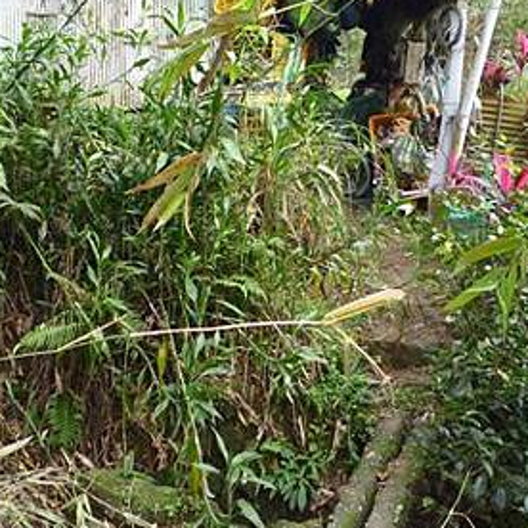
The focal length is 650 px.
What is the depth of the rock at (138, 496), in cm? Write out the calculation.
Edges: (82, 478), (181, 511)
Actual span ~ 35.0 cm
Apparent span = sqrt((181 - 82)**2 + (511 - 478)**2) = 104 px
Distance = focal length * actual span / apparent span = 650 * 35.0 / 104 = 218.8 cm
